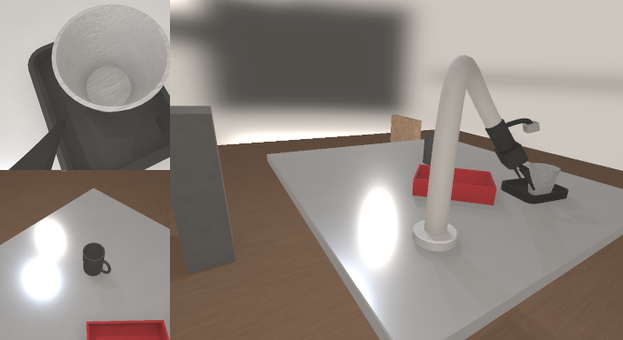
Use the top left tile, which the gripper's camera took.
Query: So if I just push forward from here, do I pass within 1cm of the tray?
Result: no
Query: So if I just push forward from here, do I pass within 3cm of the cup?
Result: no
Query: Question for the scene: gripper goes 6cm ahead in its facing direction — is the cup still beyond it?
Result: no
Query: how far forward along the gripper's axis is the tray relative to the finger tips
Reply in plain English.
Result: 1.7cm along the approach axis.
